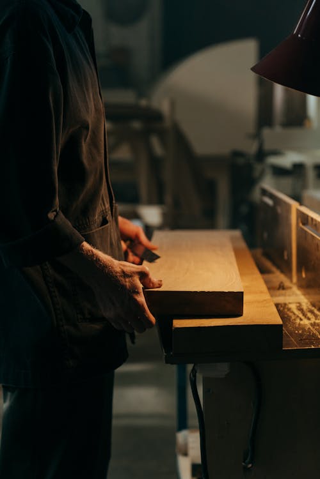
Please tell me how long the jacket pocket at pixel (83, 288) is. I'd say 21.2 centimeters.
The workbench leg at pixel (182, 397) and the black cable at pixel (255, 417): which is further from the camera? I'd go with the workbench leg.
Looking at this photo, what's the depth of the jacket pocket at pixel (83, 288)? 195.6 centimeters from the camera.
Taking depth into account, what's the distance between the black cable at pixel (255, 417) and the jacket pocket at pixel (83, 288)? Just about 46.9 centimeters.
